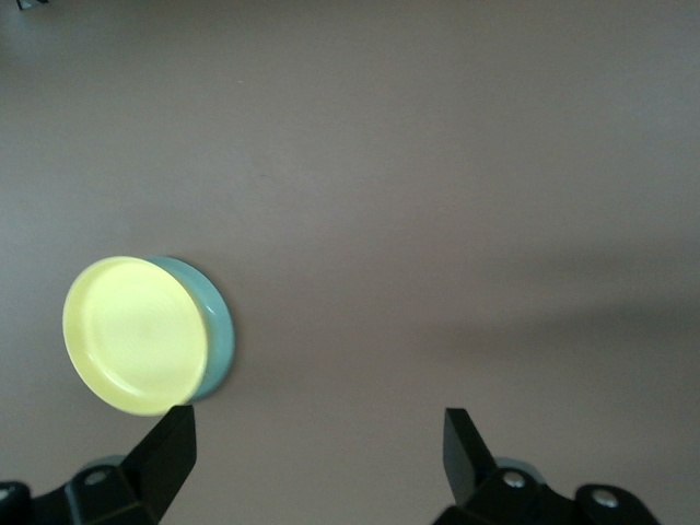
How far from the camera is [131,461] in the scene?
11.4cm

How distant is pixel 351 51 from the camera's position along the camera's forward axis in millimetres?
425

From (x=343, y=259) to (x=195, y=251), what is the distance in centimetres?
17.8

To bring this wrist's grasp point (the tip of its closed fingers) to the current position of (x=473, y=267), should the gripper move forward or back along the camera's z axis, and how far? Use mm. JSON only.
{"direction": "forward", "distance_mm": 262}

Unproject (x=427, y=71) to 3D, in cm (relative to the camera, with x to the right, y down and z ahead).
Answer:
(7.3, -18.9, 41.3)

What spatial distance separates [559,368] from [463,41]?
1.092 feet

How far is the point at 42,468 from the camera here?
582mm

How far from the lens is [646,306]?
1.297 ft

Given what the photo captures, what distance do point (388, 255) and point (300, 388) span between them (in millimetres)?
184

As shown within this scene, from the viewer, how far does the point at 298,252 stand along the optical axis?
46.4cm

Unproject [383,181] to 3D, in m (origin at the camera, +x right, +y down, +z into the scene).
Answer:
(0.031, -0.085, 0.434)

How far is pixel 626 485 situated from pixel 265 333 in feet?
1.319

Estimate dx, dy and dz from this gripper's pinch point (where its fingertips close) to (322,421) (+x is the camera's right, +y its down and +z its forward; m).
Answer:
(-0.024, 0.120, 0.317)

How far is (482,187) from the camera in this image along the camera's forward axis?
41.4cm

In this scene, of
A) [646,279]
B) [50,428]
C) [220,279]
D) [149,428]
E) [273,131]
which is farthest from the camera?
[50,428]

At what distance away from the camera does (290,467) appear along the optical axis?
0.496 metres

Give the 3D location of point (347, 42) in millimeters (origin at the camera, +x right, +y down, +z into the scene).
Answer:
(-6, -225, 425)

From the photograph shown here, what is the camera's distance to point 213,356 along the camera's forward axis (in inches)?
18.04

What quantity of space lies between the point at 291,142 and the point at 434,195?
16.1 centimetres

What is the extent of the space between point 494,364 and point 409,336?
9.1 centimetres

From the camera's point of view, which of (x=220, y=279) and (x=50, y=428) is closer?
(x=220, y=279)

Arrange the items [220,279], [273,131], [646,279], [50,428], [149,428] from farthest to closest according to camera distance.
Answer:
[50,428] > [149,428] > [220,279] > [273,131] > [646,279]

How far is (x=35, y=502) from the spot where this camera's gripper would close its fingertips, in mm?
90

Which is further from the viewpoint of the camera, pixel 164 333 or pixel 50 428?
pixel 50 428

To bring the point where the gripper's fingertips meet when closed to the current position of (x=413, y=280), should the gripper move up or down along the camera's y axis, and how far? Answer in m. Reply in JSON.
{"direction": "up", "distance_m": 0.043}

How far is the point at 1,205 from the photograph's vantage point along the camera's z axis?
21.15 inches

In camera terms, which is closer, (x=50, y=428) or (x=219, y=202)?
(x=219, y=202)
